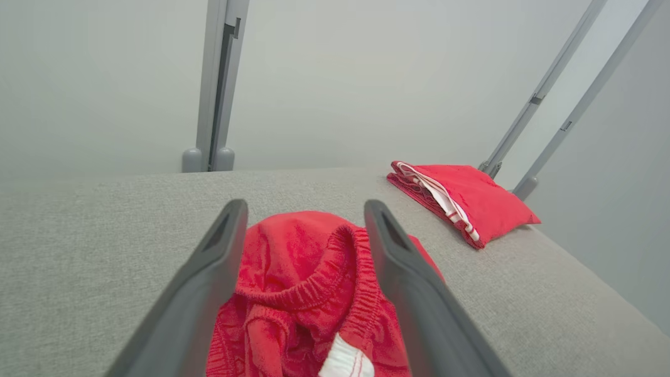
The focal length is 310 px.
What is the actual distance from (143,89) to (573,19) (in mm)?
1222

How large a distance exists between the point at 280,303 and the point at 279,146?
0.574 m

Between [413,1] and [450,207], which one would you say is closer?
[450,207]

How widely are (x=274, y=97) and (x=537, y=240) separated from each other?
1.808ft

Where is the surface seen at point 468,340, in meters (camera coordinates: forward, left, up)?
(0.061, -0.026, -0.030)

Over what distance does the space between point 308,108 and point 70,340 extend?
60.5 centimetres

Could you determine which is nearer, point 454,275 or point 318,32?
point 454,275

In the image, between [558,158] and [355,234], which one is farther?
[558,158]

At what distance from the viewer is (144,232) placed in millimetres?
257

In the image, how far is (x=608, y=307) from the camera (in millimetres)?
407

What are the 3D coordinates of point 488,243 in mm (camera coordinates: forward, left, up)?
(438, -214, -77)

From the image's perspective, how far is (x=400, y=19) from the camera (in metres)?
0.676

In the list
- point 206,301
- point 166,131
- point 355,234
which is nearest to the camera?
point 206,301

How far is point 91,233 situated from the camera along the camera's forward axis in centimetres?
23.9

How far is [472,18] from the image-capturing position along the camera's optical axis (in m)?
0.770

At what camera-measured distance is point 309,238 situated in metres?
0.218

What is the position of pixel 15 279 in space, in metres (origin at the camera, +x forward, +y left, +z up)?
(0.186, 0.219, -0.062)

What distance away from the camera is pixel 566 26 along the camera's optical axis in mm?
965

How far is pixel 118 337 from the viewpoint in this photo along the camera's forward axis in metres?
0.179

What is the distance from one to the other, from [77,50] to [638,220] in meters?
1.393

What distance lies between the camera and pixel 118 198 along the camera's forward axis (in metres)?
0.289

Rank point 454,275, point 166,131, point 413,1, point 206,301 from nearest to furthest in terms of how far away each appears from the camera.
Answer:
1. point 206,301
2. point 454,275
3. point 166,131
4. point 413,1

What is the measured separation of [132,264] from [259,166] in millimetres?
516
